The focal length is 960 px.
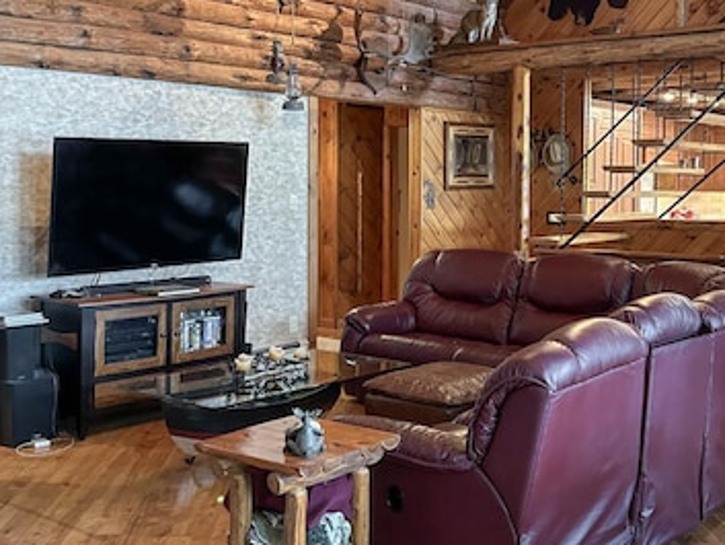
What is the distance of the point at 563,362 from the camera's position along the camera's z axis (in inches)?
113

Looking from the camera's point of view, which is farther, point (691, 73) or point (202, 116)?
point (691, 73)

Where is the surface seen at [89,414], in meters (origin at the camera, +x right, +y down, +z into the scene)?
(-1.53, 0.79, 5.60)

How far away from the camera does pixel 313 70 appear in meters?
7.54

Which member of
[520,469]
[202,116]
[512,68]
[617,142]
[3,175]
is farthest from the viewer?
[617,142]

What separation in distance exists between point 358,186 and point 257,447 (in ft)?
22.5

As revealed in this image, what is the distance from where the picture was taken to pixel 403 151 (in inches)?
352

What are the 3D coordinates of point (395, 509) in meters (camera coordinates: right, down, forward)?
(0.11, 0.78, 3.24)

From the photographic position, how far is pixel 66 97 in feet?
19.8

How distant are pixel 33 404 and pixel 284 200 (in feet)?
9.04

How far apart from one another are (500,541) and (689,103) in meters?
6.99

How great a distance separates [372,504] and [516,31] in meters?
7.23

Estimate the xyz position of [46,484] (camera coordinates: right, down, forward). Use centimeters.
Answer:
(-150, 100, 476)

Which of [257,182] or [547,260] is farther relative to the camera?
[257,182]

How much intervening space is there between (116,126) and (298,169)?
1.71 m

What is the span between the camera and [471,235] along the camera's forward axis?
948cm

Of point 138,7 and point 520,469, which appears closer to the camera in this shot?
point 520,469

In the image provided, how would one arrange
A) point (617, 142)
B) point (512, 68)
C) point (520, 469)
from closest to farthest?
1. point (520, 469)
2. point (512, 68)
3. point (617, 142)

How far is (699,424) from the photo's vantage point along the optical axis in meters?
3.79

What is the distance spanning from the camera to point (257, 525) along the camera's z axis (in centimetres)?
306

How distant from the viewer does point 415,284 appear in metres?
6.46

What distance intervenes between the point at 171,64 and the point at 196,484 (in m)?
3.08

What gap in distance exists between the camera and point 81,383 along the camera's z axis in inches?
219
